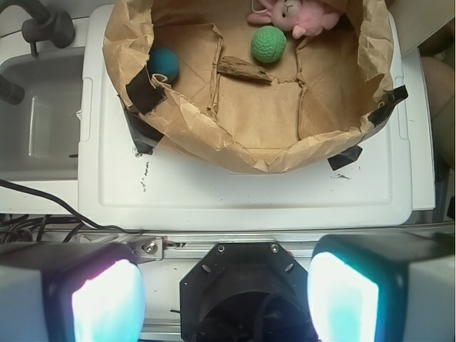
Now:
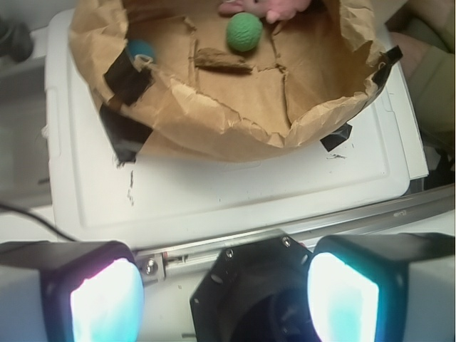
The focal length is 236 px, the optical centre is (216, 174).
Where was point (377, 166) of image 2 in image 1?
[380, 191]
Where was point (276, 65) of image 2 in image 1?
[296, 80]
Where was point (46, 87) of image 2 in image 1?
[83, 76]
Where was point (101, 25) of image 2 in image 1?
[131, 36]
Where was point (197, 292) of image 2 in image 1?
[187, 276]
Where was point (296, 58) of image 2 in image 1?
[317, 74]
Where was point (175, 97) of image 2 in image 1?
[182, 114]
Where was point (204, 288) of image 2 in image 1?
[194, 274]
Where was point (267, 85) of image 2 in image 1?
[284, 97]
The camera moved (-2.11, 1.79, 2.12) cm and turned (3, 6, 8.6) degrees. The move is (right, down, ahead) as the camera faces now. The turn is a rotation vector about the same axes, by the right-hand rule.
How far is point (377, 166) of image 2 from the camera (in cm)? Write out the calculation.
In image 1: (380, 191)
Lens distortion: too large to triangulate
Depth by eye: about 27.2 cm
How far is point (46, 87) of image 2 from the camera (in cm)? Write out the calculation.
In image 1: (83, 76)
Lens distortion: too large to triangulate
Depth by eye: about 26.2 cm
